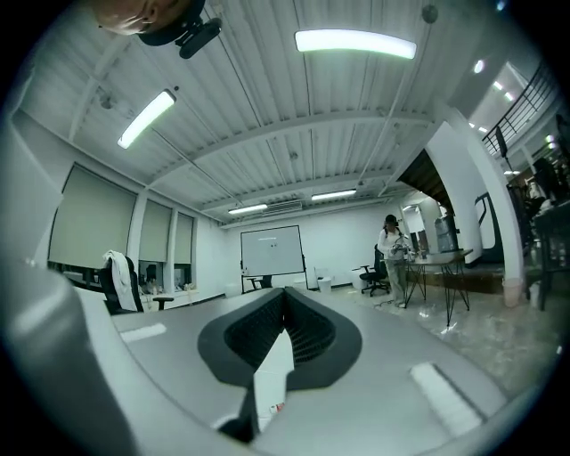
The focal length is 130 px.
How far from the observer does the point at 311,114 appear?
158.2 centimetres

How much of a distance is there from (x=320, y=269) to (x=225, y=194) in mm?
3514

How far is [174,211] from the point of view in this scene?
117.95 inches

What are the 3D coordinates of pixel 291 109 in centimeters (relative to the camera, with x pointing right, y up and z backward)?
(7.2, 153.8, -149.2)

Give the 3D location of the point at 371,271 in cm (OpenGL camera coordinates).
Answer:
(239.4, -133.9, -329.4)

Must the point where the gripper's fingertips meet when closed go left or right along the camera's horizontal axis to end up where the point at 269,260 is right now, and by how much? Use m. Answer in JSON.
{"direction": "left", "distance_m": 0.317}

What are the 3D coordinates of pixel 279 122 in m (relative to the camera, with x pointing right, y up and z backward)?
(-0.101, 1.442, -1.661)

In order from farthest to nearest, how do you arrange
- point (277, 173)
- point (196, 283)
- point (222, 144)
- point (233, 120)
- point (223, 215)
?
point (223, 215) → point (196, 283) → point (277, 173) → point (222, 144) → point (233, 120)

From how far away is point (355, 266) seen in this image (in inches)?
153.67

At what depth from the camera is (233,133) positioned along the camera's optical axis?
1.744 m

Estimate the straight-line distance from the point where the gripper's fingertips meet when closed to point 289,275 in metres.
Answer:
4.175

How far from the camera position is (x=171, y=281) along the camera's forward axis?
2507mm

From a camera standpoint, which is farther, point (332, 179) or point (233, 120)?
point (332, 179)

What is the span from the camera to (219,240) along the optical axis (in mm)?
4682

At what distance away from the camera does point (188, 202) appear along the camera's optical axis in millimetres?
3272

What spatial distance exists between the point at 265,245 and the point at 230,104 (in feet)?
7.721

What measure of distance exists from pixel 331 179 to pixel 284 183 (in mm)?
1167

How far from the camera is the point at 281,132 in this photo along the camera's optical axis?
1657 millimetres

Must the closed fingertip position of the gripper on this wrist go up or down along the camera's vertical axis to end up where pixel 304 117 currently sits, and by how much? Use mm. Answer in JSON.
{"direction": "up", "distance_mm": 1553}

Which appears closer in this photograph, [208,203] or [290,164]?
[290,164]

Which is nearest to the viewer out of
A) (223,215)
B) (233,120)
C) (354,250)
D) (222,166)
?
(233,120)

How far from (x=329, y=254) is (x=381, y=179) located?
2.751 metres

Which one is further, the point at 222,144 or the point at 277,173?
the point at 277,173

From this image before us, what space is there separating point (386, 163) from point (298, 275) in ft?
12.805

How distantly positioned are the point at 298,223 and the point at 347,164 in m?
2.484

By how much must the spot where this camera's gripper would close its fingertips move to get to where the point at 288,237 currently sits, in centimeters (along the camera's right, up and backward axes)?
(4.2, -21.6, -248.1)

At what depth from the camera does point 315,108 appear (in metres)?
1.492
